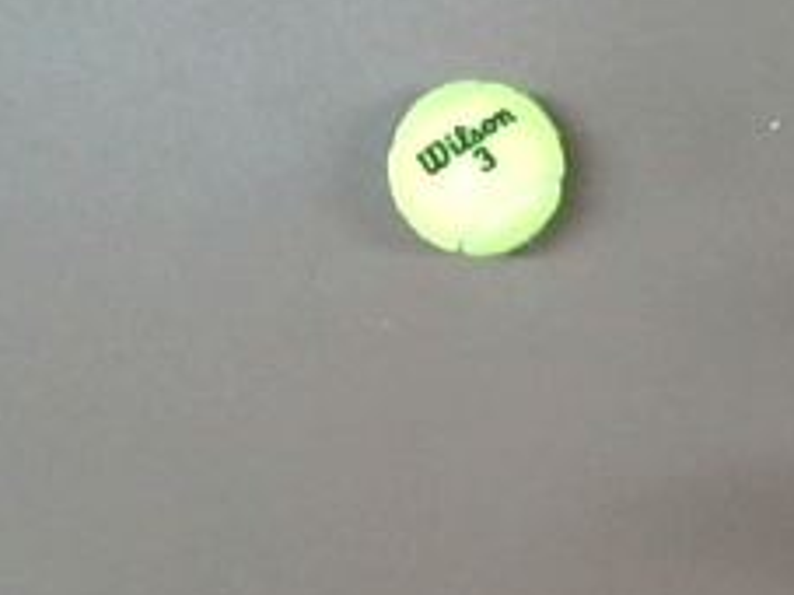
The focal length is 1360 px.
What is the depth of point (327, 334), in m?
0.578
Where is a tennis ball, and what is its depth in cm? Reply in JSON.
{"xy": [480, 162], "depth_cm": 50.4}
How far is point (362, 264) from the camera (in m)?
0.573
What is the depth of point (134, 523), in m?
0.593
